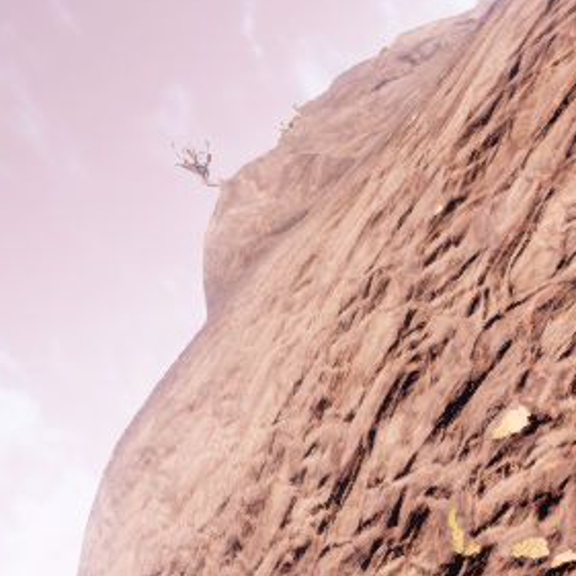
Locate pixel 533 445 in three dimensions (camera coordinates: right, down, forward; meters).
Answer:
(1.56, 1.05, 4.47)

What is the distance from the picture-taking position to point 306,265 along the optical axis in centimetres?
1311

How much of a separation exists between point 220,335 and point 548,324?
40.9 ft

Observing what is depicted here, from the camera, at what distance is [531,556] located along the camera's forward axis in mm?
3805

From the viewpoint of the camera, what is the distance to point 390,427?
694 cm

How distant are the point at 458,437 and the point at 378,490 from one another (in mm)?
1351

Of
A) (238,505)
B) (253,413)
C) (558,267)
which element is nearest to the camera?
(558,267)

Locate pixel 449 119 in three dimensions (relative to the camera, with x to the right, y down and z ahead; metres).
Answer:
(2.07, -2.16, 9.84)

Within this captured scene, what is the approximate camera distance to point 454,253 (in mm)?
7465

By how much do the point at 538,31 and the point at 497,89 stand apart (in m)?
0.65

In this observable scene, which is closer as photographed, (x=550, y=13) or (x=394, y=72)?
(x=550, y=13)

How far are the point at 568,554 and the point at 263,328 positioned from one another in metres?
10.4

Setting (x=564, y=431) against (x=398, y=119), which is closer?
(x=564, y=431)

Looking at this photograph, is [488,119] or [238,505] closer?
[488,119]

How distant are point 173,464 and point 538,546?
12.3 metres

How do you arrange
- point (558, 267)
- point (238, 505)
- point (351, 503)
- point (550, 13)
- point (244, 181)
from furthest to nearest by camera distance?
point (244, 181) → point (238, 505) → point (550, 13) → point (351, 503) → point (558, 267)

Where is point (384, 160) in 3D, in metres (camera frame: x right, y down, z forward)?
(1.53, -2.06, 12.20)

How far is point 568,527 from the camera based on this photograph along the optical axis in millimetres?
3673

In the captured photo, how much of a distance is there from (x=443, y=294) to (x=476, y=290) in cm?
66

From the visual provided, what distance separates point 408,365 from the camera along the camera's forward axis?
23.7 ft

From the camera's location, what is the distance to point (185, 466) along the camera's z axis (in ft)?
47.0

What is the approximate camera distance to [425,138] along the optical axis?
1049cm

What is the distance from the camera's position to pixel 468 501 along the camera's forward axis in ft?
15.9
